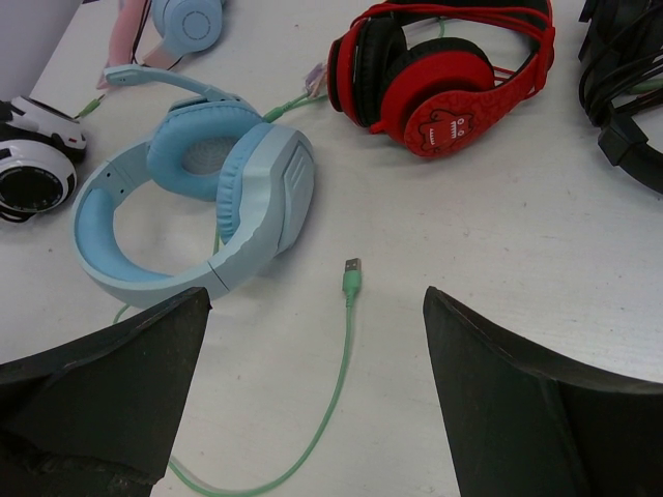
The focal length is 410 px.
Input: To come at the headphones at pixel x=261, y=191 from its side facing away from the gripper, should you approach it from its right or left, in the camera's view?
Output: Left
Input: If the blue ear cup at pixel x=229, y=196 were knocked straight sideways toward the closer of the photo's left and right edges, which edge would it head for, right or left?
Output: Left
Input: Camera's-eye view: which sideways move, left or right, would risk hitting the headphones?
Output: Left
